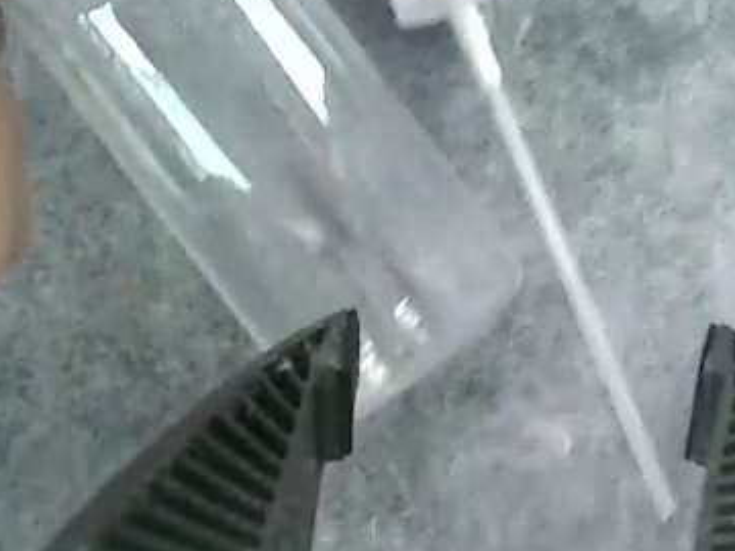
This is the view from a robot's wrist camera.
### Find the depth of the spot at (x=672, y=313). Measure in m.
The camera is 0.186 m from the spot at (x=672, y=313).

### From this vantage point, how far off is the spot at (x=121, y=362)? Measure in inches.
That's 6.8 in.

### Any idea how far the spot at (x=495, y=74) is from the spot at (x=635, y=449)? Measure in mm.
About 81 mm apart.

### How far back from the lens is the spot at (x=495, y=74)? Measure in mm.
180 mm.

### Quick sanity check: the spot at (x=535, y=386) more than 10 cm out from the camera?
Yep

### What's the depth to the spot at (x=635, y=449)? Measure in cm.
It's 18.4 cm away.

